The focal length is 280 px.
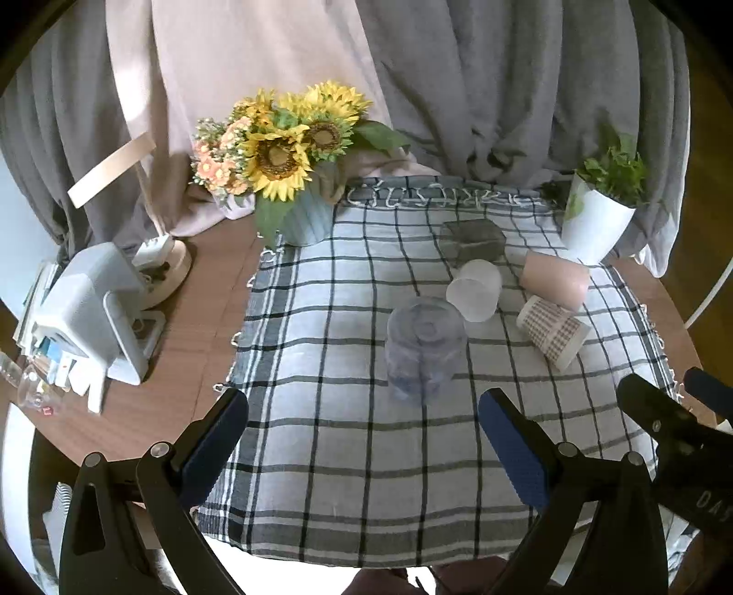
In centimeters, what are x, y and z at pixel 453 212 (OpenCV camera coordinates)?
(17.8, -19.4, 51.3)

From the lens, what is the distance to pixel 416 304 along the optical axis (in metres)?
0.228

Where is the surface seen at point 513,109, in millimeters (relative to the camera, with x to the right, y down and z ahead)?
(276, -370, 363)

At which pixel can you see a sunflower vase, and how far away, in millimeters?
(303,215), 422 millimeters

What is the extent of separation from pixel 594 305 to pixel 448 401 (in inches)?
12.58

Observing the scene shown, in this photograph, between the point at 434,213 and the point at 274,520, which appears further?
the point at 434,213

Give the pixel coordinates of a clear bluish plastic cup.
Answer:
(424,348)

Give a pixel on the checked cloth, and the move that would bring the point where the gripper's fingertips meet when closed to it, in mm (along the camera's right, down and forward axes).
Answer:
(367, 449), offset (4, 110, 140)

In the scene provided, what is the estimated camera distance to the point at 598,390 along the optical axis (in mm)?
272

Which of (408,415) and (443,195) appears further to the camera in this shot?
(443,195)

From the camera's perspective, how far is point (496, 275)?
338 mm

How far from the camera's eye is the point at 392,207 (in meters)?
0.537

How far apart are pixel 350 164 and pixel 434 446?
0.494 meters

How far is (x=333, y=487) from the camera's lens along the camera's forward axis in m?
0.246

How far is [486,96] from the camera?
1.178ft

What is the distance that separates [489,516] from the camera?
208mm

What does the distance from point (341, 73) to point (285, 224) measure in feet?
0.925

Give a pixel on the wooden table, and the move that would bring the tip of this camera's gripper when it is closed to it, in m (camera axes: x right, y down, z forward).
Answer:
(193, 330), offset (-0.269, -0.004, 0.258)

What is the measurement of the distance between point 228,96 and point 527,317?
57.4cm

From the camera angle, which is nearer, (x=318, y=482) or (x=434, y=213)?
(x=318, y=482)

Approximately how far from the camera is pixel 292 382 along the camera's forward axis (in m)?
0.323
